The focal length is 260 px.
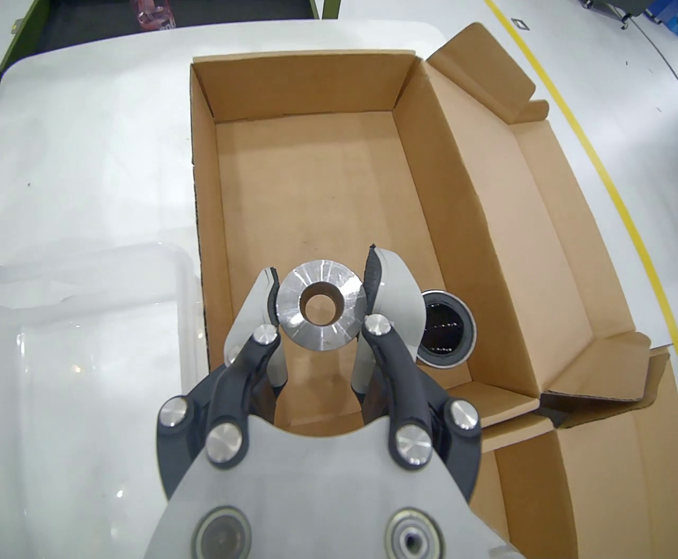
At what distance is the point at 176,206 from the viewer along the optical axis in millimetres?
244

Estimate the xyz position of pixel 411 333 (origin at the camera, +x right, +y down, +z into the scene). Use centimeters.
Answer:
(3.0, 2.4, 9.5)

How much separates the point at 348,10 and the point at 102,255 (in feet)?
5.788

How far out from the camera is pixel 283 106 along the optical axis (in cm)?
26.5

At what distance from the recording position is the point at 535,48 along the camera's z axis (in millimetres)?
1440

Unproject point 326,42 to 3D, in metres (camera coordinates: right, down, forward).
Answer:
(-0.005, -0.297, 0.317)

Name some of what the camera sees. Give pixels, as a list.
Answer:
- shiny metal ring [320, 311]

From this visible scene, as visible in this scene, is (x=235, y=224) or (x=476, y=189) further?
(x=235, y=224)

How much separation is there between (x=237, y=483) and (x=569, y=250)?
417 mm

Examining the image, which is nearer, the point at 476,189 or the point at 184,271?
the point at 184,271

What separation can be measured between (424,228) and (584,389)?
0.597ft

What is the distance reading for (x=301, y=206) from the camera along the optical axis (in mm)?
254

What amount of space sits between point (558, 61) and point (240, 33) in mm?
2222

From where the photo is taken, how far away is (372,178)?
0.270m

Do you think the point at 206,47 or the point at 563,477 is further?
the point at 206,47

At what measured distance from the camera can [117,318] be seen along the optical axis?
0.212 metres

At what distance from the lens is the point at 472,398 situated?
19.2 cm

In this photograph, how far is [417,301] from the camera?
0.324ft
